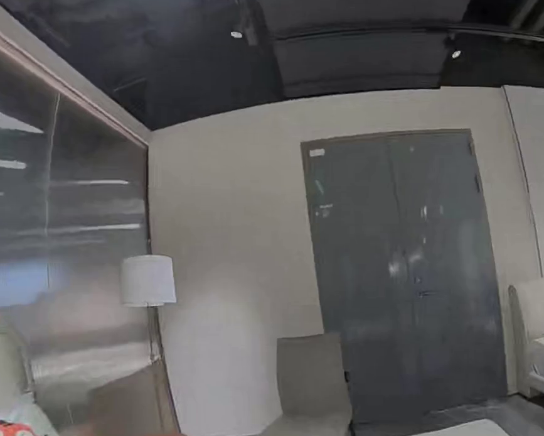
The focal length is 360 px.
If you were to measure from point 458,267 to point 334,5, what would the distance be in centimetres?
212.8

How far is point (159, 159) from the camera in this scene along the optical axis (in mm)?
3262

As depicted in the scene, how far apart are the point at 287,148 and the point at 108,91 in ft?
7.417

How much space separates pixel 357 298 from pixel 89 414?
6.760 ft

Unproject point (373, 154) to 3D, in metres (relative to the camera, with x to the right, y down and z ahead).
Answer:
(0.808, -0.546, 2.873)

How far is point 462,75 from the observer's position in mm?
2920

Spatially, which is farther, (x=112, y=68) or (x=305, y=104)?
(x=112, y=68)

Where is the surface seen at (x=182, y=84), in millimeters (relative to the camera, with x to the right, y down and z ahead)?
(-922, -1330, 3442)

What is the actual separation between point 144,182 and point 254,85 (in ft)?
4.203

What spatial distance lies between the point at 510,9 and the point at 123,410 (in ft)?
15.056

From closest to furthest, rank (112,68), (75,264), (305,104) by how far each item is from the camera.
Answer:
(75,264), (305,104), (112,68)

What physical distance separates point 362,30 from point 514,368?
285.3 centimetres

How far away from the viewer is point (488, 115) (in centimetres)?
275.3

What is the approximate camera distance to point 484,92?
280.9 centimetres

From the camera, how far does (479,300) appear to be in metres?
2.432

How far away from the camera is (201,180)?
3112mm

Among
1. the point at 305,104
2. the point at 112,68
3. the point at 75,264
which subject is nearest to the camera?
the point at 75,264

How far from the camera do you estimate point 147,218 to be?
3135 millimetres

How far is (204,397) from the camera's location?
2.637 meters

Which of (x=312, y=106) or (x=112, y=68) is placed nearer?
(x=312, y=106)

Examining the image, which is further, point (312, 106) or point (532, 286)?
point (312, 106)

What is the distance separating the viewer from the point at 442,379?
7.772 ft

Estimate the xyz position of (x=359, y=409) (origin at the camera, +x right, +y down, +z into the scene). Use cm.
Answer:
(64.3, 150.1, 246.1)
